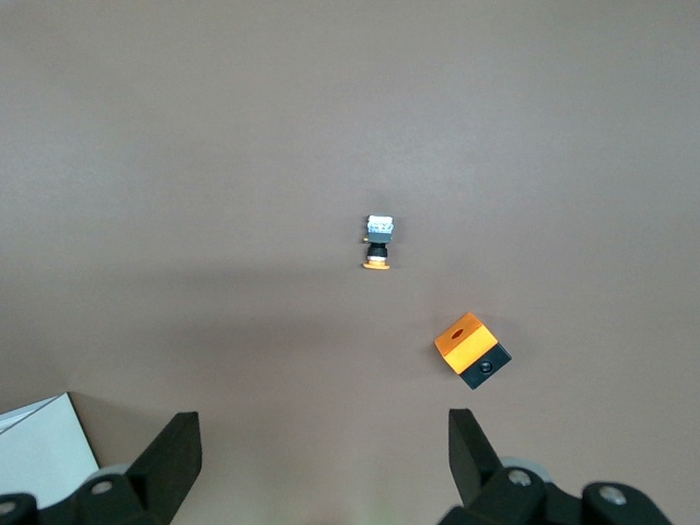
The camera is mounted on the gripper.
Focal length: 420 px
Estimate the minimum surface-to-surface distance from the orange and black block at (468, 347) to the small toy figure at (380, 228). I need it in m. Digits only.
0.127

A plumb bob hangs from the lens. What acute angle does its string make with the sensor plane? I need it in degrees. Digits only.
82

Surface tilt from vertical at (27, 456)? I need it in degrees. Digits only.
1

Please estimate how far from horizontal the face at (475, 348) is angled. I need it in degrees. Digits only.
4

